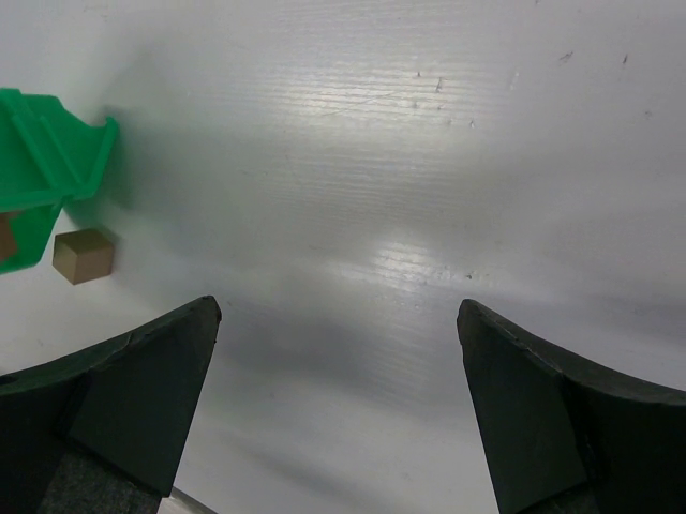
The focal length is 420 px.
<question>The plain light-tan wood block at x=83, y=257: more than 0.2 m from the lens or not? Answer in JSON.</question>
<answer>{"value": true}</answer>
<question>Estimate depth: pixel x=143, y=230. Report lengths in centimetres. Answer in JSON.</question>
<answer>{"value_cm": 31.2}</answer>
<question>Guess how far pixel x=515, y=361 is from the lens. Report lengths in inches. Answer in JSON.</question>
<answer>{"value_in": 3.8}</answer>
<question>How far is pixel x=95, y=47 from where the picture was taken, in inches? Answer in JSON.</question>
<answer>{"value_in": 11.5}</answer>
